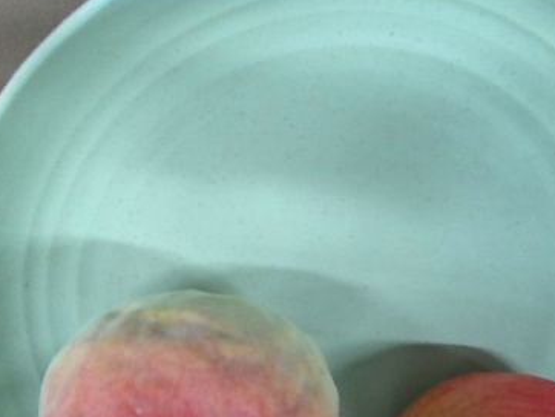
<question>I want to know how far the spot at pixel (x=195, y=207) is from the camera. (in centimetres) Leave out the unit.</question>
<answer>17.3</answer>
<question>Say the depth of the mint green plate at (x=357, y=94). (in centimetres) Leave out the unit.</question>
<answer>16.7</answer>
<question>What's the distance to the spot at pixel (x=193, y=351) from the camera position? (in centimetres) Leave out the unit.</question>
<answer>12.4</answer>
